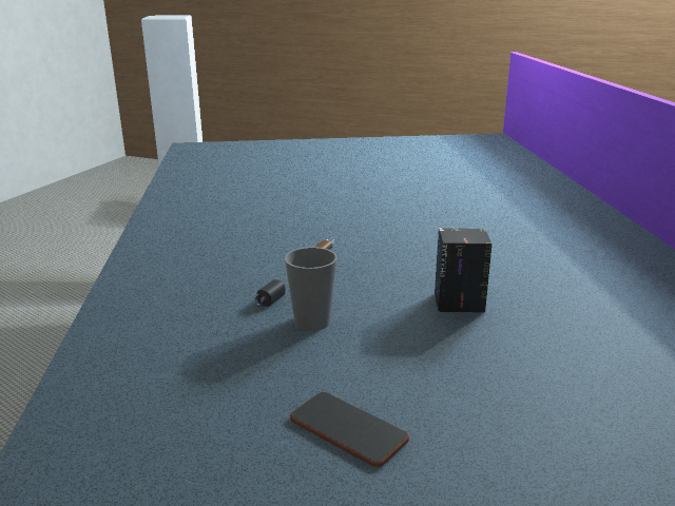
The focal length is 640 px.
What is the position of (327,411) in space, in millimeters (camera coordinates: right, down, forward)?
(-13, 198, 801)

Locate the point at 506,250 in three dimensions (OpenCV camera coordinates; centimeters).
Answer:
(33.8, -0.5, 128.1)

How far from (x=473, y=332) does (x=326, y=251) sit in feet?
0.85

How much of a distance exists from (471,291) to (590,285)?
0.25 m

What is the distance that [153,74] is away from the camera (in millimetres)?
2137

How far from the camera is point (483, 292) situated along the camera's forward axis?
103.3cm

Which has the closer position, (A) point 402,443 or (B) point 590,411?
(A) point 402,443

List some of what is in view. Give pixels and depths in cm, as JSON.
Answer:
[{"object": "plug", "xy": [270, 293], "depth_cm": 105.9}, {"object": "phone", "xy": [350, 428], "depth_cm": 77.1}, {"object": "box", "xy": [462, 270], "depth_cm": 101.8}, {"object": "cup", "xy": [311, 286], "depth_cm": 95.5}]

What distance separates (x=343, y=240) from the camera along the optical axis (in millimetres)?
1330

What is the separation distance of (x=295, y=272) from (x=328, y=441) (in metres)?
0.28

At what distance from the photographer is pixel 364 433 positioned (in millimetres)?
762

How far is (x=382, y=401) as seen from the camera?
2.734 ft

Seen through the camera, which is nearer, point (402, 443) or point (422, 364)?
point (402, 443)

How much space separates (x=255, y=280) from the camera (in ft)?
3.81

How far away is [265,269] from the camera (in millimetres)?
1205

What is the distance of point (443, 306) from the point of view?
1.05 m

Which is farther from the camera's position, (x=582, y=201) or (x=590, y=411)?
(x=582, y=201)

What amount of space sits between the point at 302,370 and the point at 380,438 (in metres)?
0.18
